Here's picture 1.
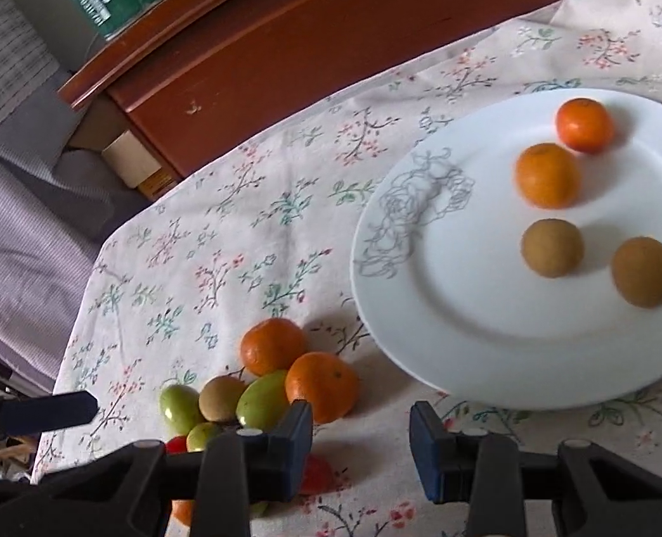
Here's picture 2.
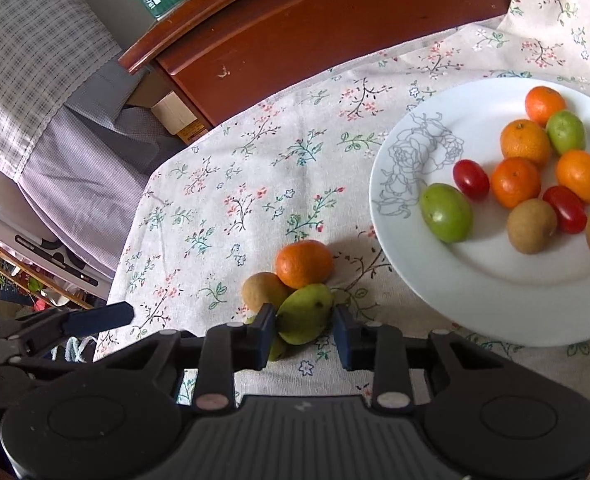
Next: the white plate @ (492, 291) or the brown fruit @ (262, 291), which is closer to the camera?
the white plate

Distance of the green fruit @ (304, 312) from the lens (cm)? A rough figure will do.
~14 cm

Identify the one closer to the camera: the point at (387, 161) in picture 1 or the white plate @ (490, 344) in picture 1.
the white plate @ (490, 344) in picture 1

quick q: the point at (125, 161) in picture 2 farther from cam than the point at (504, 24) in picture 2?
yes

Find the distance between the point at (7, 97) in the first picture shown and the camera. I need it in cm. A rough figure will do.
~50 cm

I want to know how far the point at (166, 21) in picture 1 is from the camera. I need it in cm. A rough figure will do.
~32 cm

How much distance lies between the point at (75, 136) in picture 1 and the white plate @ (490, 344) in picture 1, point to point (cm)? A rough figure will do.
~63 cm

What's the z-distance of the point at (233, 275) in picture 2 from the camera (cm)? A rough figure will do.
~23 cm

